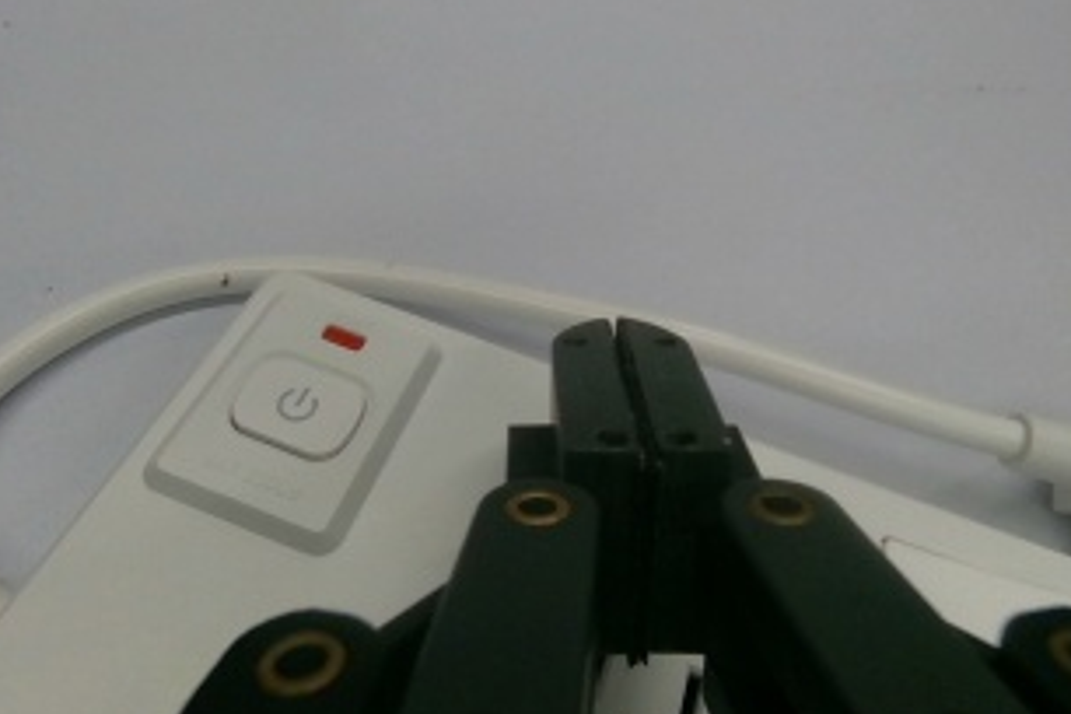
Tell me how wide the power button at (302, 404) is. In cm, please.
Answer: Approx. 1.8 cm
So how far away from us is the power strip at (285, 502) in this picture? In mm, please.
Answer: Approx. 102 mm
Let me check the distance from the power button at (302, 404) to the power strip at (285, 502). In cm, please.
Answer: Approx. 1.5 cm
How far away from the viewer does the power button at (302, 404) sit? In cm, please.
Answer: Approx. 11.1 cm
